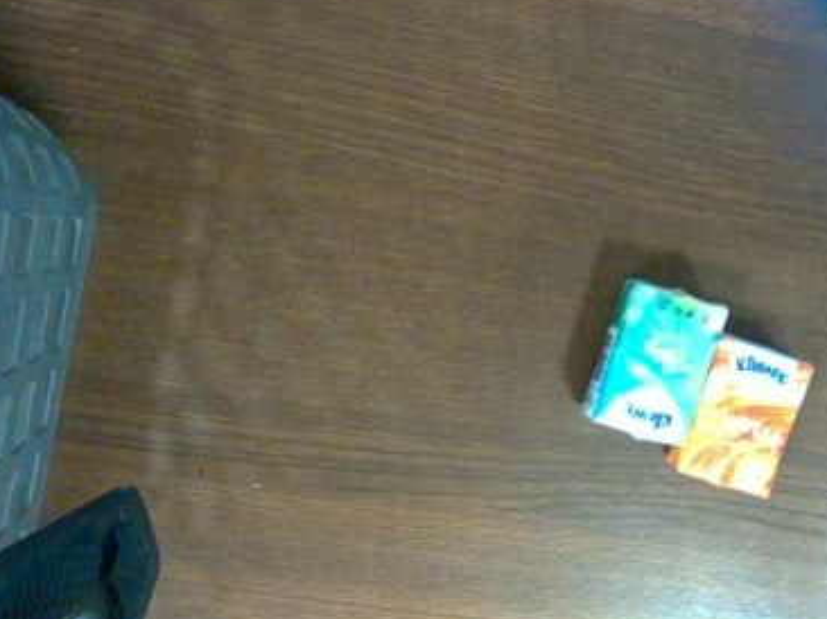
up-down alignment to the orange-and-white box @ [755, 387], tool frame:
down 14.8 centimetres
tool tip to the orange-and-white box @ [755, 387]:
30.4 centimetres
